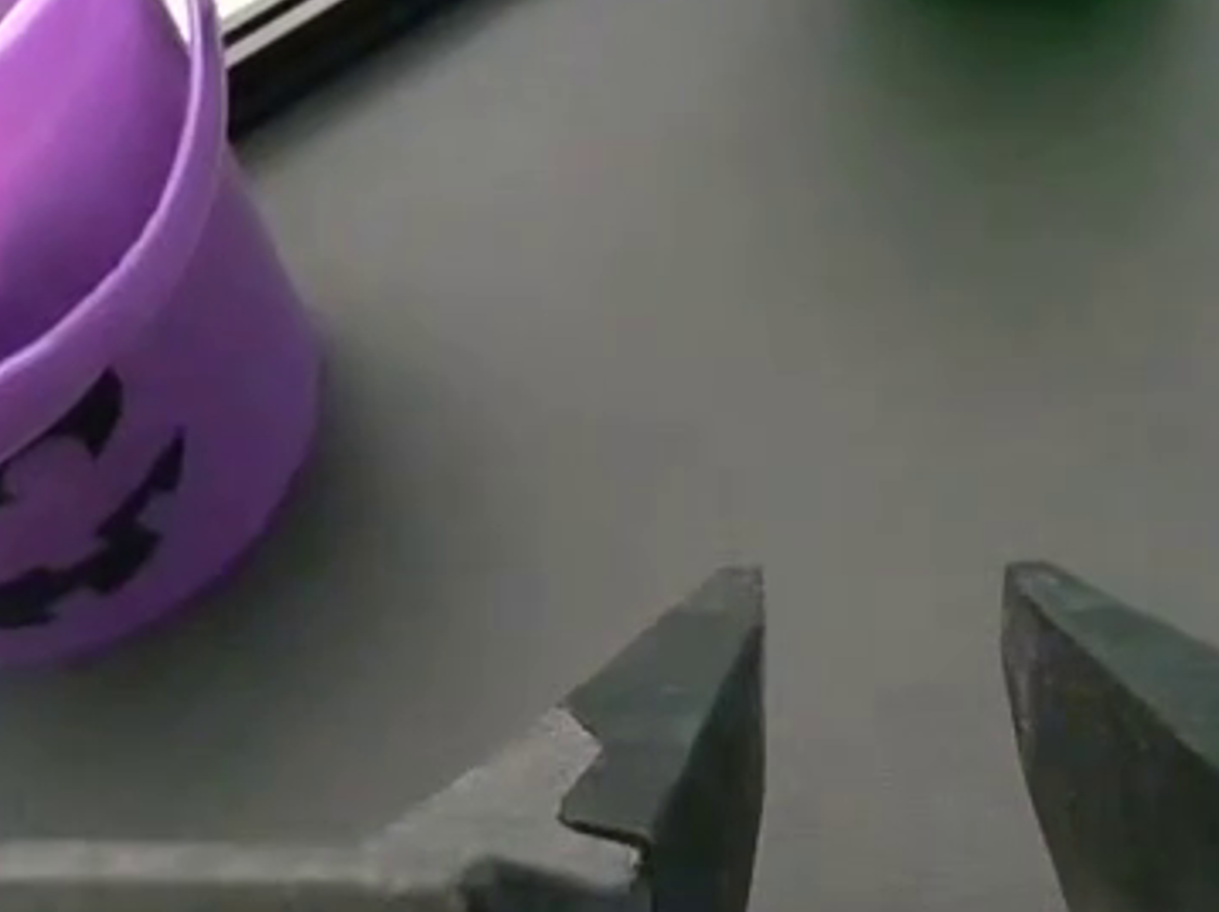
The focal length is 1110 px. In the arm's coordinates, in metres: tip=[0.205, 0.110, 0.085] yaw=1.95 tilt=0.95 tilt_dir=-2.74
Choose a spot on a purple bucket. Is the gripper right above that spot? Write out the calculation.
Purple bucket: at (35, 512)
Going straight down, the gripper lands at: (856, 859)
Gap right in the image ≈ -0.134 m
Gap up in the image ≈ 0.046 m
Image right, in the arm's axes = (cos(yaw), sin(yaw)) = (cos(1.95), sin(1.95)) = (-0.370, 0.929)
Image up, in the arm's axes = (-sin(yaw), cos(yaw)) = (-0.929, -0.370)
Move = gap right × image right + gap up × image up = -0.134 × (-0.370, 0.929) + 0.046 × (-0.929, -0.370) = (0.007, -0.142) m
Goal = tip + move = (0.205, 0.110) + (0.007, -0.142) = (0.212, -0.032) m
Distance to move = √(0.007² + (-0.142)²) = 0.142 m
Lined up (within 0.02 m)? 0.142 ≥ 0.02, so no
